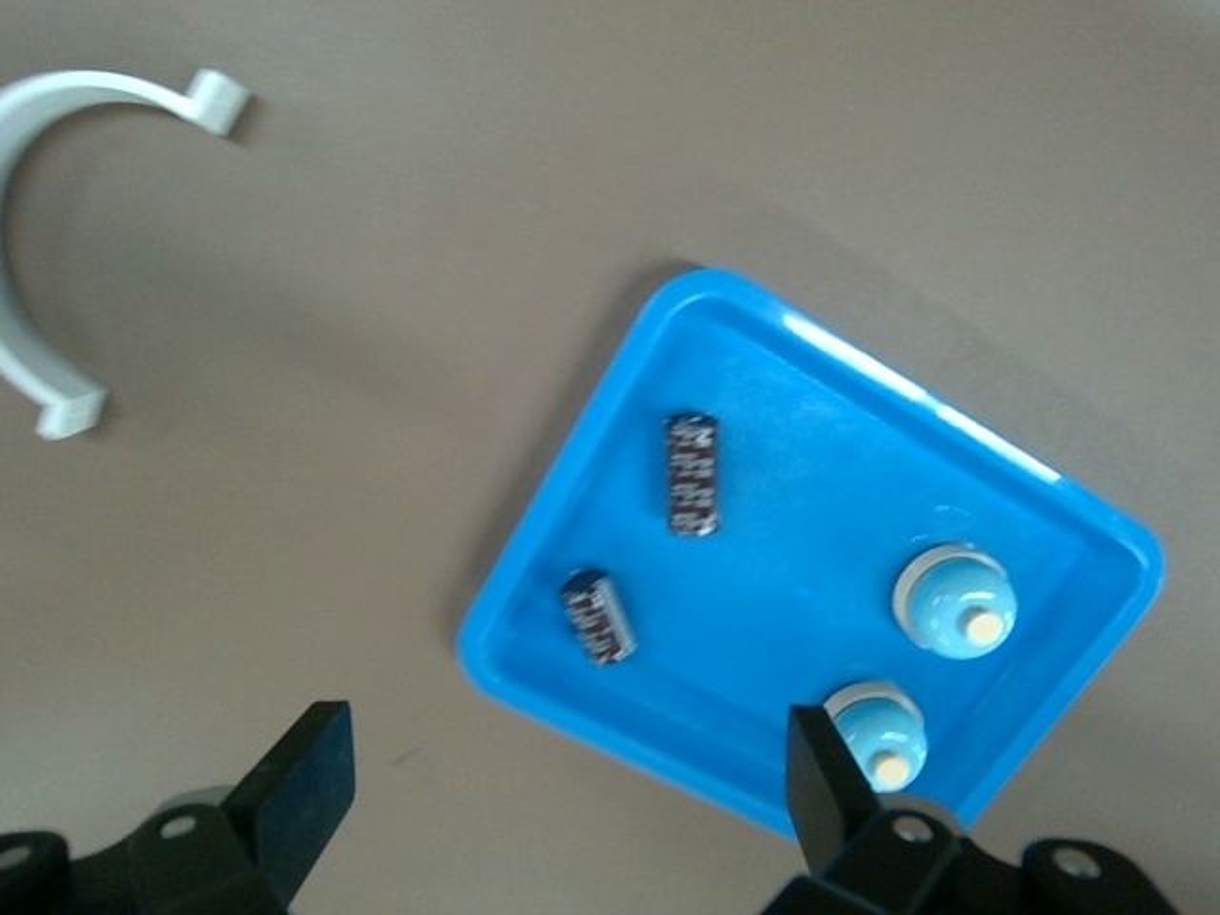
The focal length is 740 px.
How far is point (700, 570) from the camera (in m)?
0.427
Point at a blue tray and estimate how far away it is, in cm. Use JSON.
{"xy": [853, 471], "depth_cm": 41.4}
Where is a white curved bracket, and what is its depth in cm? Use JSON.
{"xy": [69, 399], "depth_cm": 36.5}
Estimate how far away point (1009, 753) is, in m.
0.435
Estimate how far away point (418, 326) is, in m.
0.386
